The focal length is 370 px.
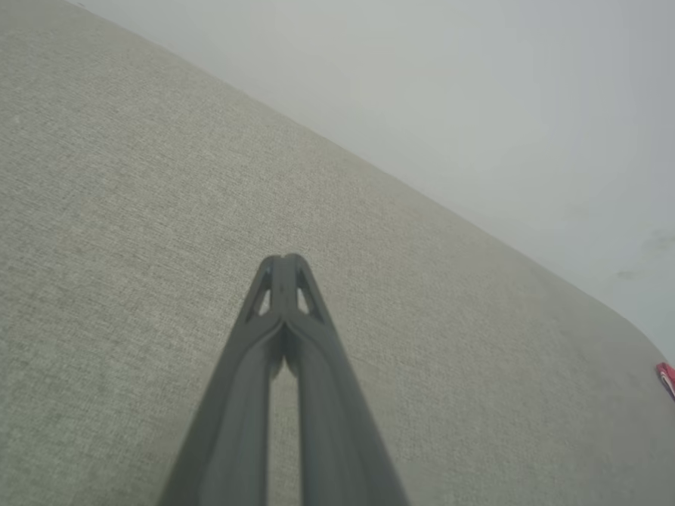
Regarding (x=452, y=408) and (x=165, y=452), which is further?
(x=452, y=408)

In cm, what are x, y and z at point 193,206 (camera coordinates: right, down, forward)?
(-9.7, -3.2, 23.9)

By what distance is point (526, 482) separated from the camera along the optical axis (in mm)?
254

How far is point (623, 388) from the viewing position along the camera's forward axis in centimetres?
42.4

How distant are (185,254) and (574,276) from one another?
2.768 ft

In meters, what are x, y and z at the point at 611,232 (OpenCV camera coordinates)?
(0.525, -0.039, 0.747)

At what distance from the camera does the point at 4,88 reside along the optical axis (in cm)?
21.6

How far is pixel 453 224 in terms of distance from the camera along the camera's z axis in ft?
1.54

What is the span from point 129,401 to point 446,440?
0.19 m

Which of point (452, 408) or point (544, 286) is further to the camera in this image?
point (544, 286)

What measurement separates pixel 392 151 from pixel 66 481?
2.030 ft

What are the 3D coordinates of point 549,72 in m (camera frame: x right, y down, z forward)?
(0.320, -0.273, 0.570)

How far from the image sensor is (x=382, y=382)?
9.29 inches

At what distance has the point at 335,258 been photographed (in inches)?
11.19

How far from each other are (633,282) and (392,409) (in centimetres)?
83.5

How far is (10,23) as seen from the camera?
0.27 meters

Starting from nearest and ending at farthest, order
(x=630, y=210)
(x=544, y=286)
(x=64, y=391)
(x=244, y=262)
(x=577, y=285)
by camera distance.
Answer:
(x=64, y=391), (x=244, y=262), (x=544, y=286), (x=630, y=210), (x=577, y=285)

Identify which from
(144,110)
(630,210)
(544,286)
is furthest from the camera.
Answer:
(630,210)

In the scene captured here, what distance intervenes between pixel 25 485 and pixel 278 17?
59.4cm

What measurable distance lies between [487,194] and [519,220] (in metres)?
0.09

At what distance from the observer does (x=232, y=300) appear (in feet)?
0.69

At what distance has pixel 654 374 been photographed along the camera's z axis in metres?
0.52

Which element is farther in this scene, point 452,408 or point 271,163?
point 271,163
